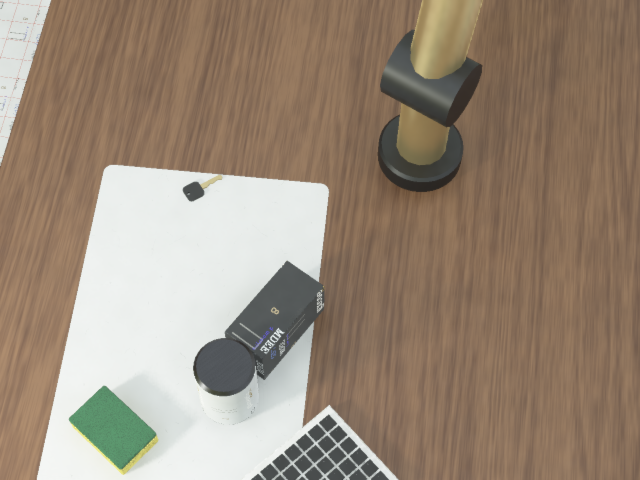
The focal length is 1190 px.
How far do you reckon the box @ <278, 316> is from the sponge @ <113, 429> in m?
~0.24 metres
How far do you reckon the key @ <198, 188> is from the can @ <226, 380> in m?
~0.34 metres
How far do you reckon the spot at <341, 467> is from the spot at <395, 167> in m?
~0.42 metres
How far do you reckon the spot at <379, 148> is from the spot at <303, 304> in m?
~0.28 metres
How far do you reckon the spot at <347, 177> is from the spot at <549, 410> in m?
~0.42 metres
